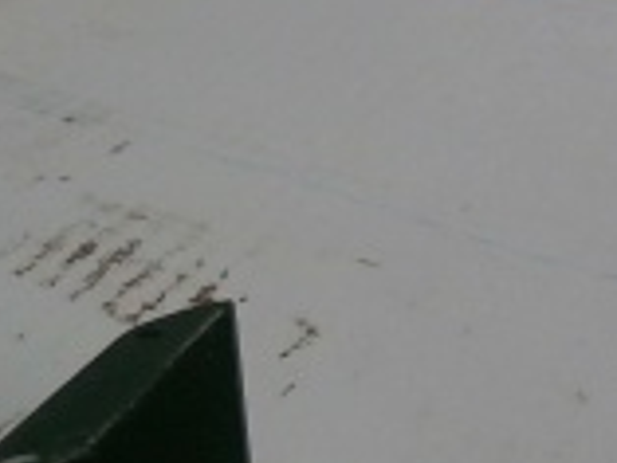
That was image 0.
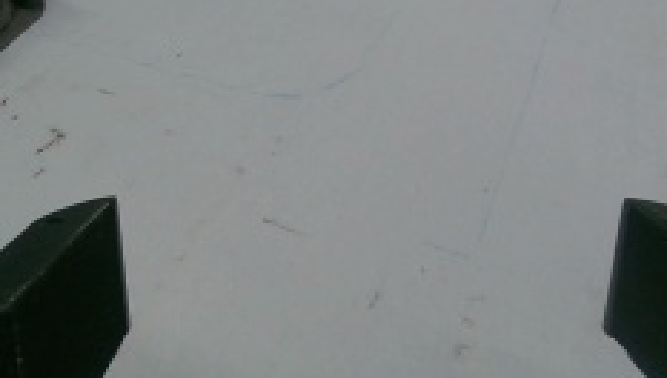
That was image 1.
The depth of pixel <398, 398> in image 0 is 20 cm.
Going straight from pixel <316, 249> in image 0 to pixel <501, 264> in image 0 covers 5 cm.
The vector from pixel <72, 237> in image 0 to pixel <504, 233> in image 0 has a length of 13 cm.
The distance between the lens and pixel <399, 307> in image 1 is 18 cm.
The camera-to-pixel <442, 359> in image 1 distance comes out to 17 cm.
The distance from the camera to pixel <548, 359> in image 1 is 17 cm.
